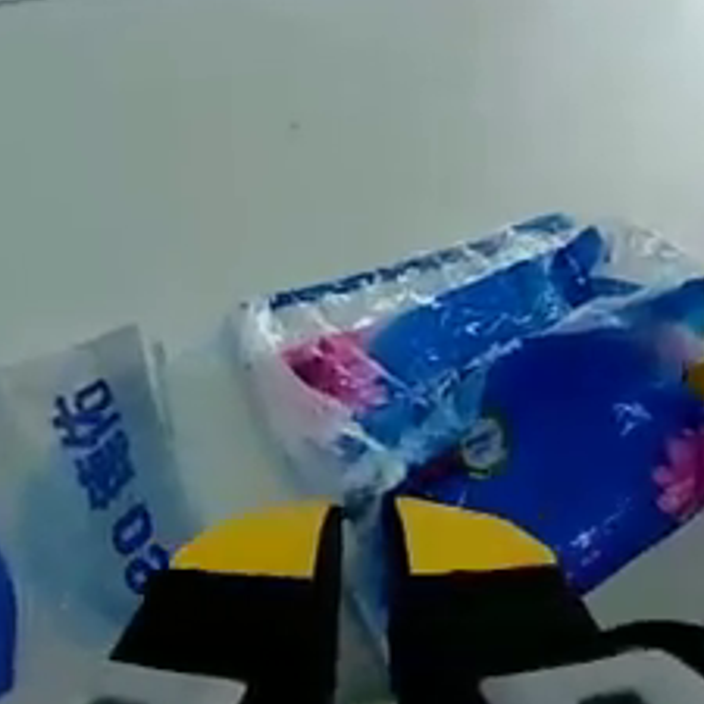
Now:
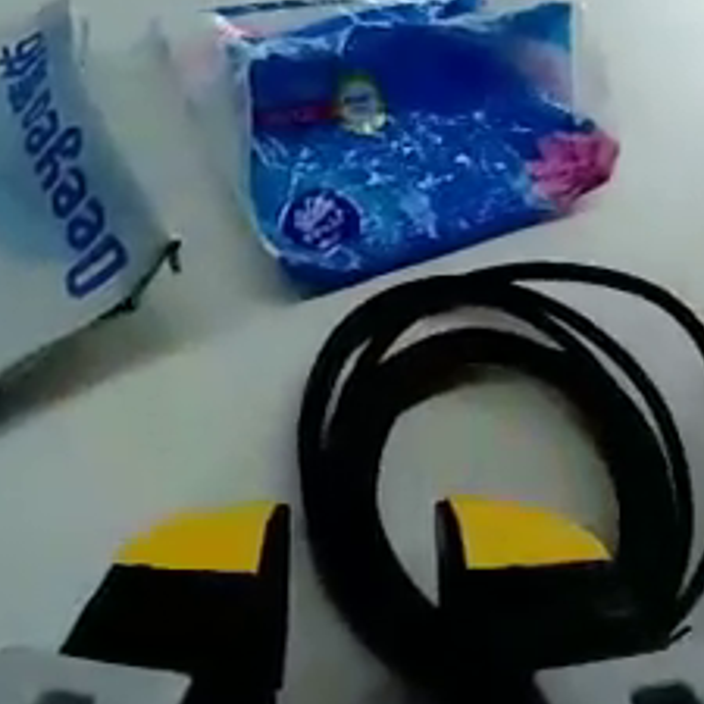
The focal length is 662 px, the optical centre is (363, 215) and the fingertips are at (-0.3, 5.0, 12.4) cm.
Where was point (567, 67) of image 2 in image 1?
[697, 343]
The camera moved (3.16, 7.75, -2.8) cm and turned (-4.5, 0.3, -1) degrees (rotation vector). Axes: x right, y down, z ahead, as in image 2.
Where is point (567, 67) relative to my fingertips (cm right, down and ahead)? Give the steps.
In image 1: (697, 343)
Lens distortion: too large to triangulate
Depth by eye ≈ 22.1 cm
Right of the camera ≈ 7.2 cm
Down from the camera ≈ -5.2 cm
From the fingertips = (right, down, depth) − fingertips = (7.2, -5.2, 22.1) − (-0.3, 5.0, 12.4) = (7.5, -10.2, 9.7) cm
Would the fingertips close on that exact spot? no
